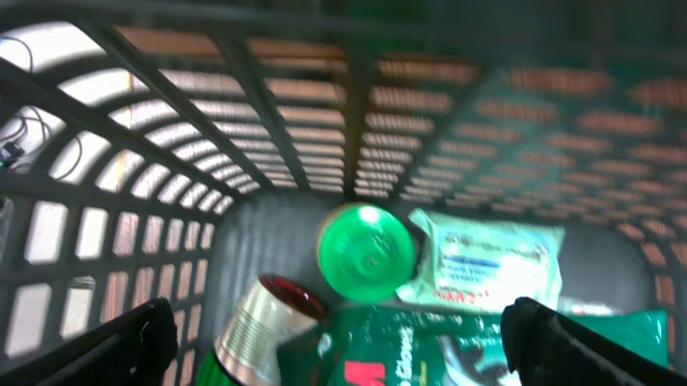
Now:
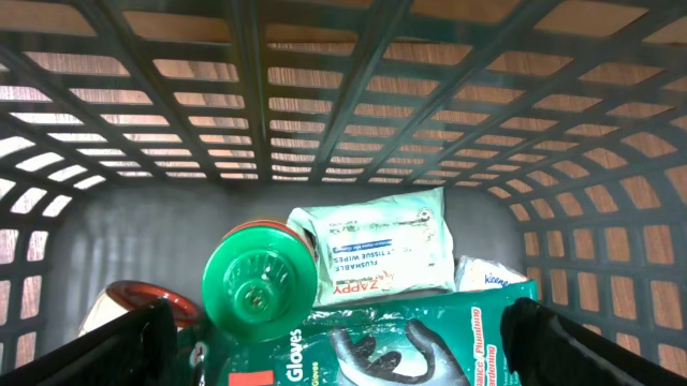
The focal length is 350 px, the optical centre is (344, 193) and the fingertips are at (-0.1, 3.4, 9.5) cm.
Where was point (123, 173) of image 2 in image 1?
[275, 181]
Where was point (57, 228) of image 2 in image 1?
[220, 223]
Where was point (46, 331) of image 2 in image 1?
[206, 306]
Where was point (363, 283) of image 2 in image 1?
[463, 295]
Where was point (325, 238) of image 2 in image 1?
[439, 243]
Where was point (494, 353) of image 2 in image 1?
out of view
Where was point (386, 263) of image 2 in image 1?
[490, 284]
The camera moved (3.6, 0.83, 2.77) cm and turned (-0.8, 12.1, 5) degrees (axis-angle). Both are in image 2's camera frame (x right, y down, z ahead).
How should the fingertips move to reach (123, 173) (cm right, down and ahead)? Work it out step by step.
In image 1: (275, 181)
Lens distortion: small
With the camera's turn undone = (275, 181) rotated by (0.8, -12.1, -5) degrees = (193, 185)
Disparity in x = 193 - 123 = 70 px
Pixels from centre = 193 - 344 = -151 px
Depth = (focal length · move right - pixels from centre · move ahead) / disparity = (350 · 3.6 - (-151) · 2.77) / 70 = (1260 - (-418.27)) / 70 = 1678.27 / 70 = 24.0 cm
Right of the camera = (x - centre x) · depth / focal length = (123 - 344) · 24.0 / 350 = -15.2 cm
Down from the camera = (y - centre y) · depth / focal length = (173 - 193) · 24.0 / 350 = -1.4 cm
Offset = (right, down, depth) - fingertips = (-15.2, -1.4, 24.0) - (-0.1, 3.4, 9.5) = (-15.1, -4.8, 14.5) cm
Would the fingertips close on that exact spot? no
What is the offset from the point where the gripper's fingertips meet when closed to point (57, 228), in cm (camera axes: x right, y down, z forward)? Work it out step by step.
In image 1: (220, 223)
Lens distortion: small
With the camera's turn undone = (220, 223) rotated by (0.8, -12.1, -5) degrees = (132, 236)
Disparity in x = 132 - 57 = 75 px
Pixels from centre = 132 - 344 = -212 px
Depth = (focal length · move right - pixels from centre · move ahead) / disparity = (350 · 3.6 - (-212) · 2.77) / 75 = (1260 - (-587.24)) / 75 = 1847.24 / 75 = 24.6 cm
Right of the camera ≈ -20.5 cm
Down from the camera ≈ 2.5 cm
Offset = (right, down, depth) - fingertips = (-20.5, 2.5, 24.6) - (-0.1, 3.4, 9.5) = (-20.4, -0.9, 15.1) cm
Would the fingertips close on that exact spot? no
